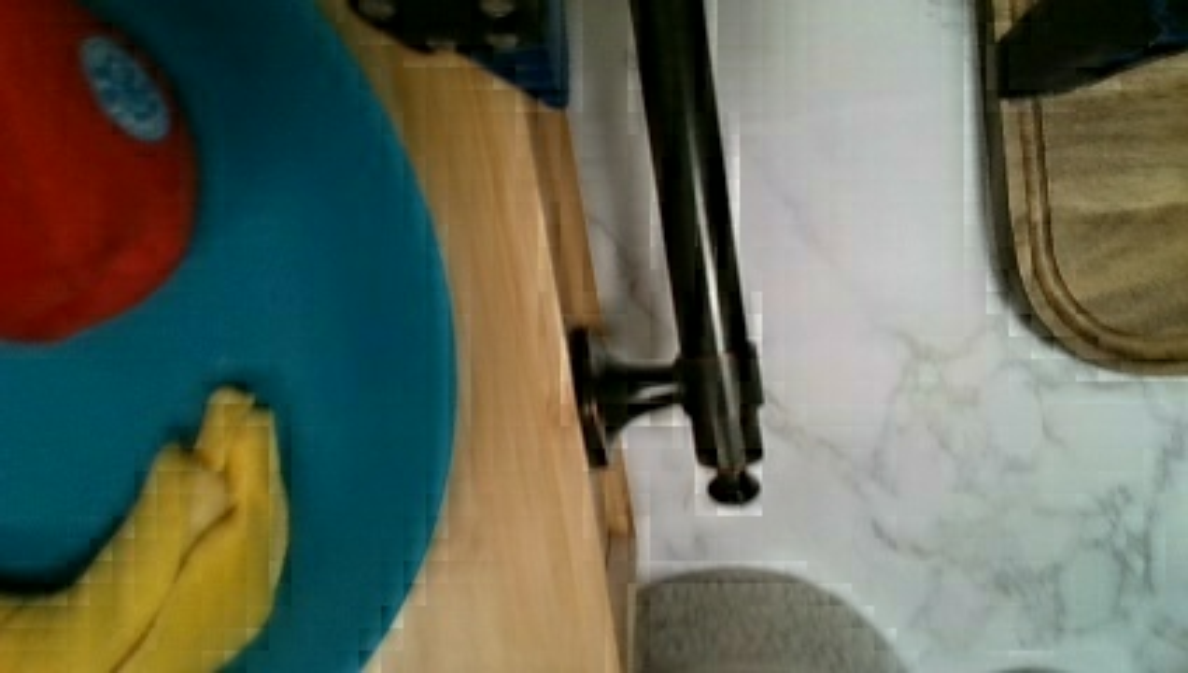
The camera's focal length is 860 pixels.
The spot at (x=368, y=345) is 14 cm above the work surface.
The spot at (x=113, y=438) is 13 cm above the work surface.
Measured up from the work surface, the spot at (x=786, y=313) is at 0 cm.
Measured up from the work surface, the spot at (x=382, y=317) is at 15 cm.
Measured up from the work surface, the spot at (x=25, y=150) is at 19 cm.
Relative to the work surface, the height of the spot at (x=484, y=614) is 13 cm.
